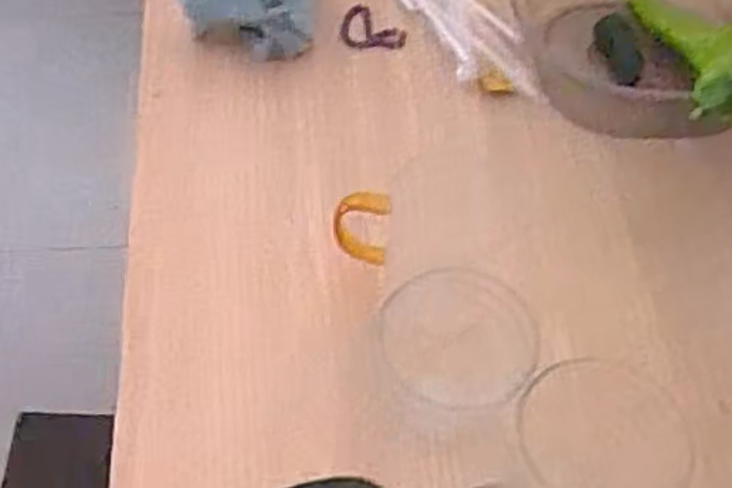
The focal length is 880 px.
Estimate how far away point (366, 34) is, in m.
0.71
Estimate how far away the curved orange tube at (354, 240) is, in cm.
53.9
